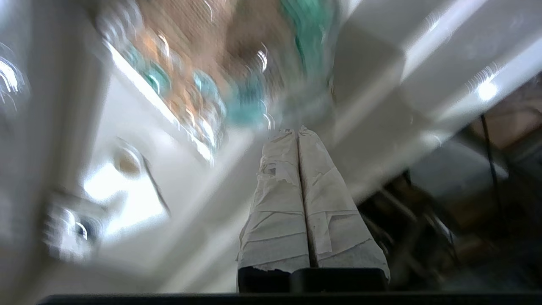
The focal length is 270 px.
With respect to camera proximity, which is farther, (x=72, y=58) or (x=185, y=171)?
(x=185, y=171)

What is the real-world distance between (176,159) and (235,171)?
0.099 meters

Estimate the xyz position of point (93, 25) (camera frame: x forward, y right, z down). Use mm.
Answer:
(319, -205, -154)

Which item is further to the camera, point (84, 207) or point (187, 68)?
point (84, 207)

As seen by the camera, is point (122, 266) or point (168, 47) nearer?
point (168, 47)

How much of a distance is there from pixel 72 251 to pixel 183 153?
0.390 metres

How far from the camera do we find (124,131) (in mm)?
420

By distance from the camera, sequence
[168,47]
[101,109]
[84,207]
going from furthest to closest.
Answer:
[84,207] → [101,109] → [168,47]

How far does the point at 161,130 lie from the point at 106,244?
375mm

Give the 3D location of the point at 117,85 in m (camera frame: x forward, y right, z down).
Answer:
(0.369, -0.204, -0.098)

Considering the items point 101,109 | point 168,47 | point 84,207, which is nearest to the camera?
point 168,47

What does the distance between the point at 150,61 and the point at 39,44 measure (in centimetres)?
11.0

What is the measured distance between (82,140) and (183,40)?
0.282 meters

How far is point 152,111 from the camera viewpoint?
15.50 inches

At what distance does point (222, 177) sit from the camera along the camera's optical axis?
0.477 meters

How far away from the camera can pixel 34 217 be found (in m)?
0.495

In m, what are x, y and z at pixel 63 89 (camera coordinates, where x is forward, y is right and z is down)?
(0.371, -0.278, -0.094)

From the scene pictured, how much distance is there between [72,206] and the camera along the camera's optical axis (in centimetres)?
54.3

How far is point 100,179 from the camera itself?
0.491 m

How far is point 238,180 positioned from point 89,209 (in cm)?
32.3

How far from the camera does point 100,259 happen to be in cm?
67.7

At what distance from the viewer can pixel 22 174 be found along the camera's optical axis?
36.9cm

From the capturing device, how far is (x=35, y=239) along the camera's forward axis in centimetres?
54.9
